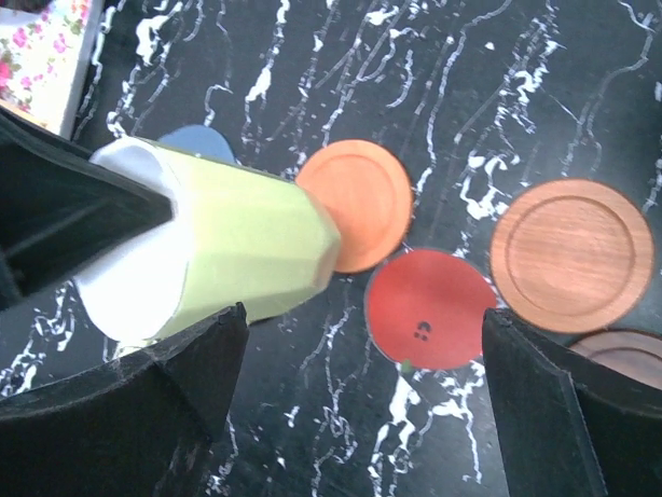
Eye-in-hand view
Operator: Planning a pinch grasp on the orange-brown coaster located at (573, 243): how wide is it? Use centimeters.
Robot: 8.8 cm.
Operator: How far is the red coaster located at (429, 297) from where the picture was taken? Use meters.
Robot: 0.301 m.
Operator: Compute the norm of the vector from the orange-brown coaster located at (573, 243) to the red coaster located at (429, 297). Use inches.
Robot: 3.6 in.
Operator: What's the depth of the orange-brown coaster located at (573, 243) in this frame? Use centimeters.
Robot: 26.9 cm.
